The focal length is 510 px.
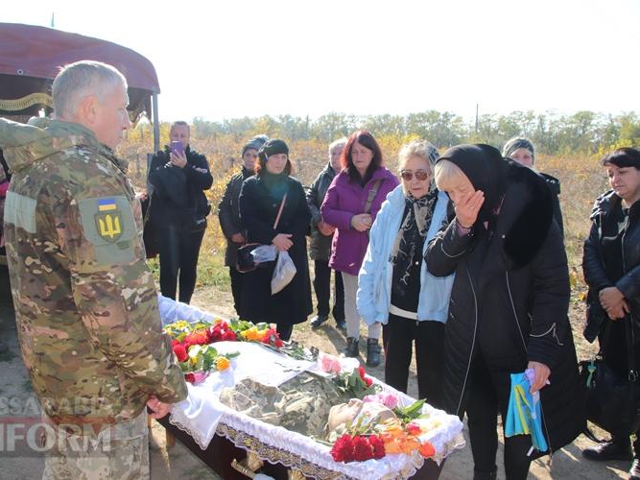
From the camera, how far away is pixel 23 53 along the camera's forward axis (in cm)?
538

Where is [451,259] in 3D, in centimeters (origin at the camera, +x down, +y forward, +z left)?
(9, 247, -63)

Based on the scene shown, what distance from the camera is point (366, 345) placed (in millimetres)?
5066

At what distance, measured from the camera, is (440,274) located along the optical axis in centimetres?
258

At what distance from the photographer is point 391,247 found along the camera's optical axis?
3.12 meters

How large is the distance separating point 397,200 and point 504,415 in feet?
4.42

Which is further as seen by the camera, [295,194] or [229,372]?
[295,194]

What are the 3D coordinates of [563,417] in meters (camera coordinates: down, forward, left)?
(0.83, 2.44, -1.14)

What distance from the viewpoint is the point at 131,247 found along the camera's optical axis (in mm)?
1615

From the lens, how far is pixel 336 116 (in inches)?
1997

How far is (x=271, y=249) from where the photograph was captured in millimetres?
4143

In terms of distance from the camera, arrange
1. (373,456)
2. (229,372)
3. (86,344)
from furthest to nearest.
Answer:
(229,372) > (373,456) > (86,344)

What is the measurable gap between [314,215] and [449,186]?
3172mm

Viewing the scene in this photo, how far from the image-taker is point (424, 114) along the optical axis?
49813 millimetres

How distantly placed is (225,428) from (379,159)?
8.66 feet

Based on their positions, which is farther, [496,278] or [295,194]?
[295,194]

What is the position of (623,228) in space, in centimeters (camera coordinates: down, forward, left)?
(-7, 326, -188)

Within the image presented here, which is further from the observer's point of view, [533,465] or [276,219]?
[276,219]

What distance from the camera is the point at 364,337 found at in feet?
17.3

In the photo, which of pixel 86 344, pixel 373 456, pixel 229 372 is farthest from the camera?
pixel 229 372

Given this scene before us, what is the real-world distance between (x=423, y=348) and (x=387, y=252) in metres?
0.61

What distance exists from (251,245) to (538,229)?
2448 millimetres

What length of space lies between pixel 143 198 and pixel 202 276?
9.56 ft
